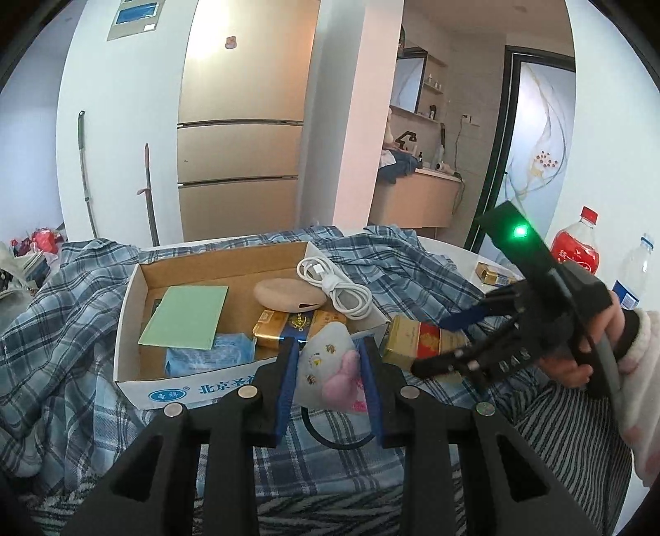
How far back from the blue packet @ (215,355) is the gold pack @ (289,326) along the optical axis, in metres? approximately 0.056 m
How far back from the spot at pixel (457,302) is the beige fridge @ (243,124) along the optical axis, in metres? approximately 0.514 m
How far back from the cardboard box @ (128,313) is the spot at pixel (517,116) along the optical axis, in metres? approximately 1.030 m
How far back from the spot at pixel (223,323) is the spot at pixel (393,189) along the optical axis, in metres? approximately 1.153 m
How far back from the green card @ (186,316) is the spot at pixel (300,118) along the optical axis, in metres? approximately 0.709 m
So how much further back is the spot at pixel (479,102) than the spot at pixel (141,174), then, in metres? approximately 0.343 m
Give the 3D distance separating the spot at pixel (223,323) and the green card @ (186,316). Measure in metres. approximately 0.052 m
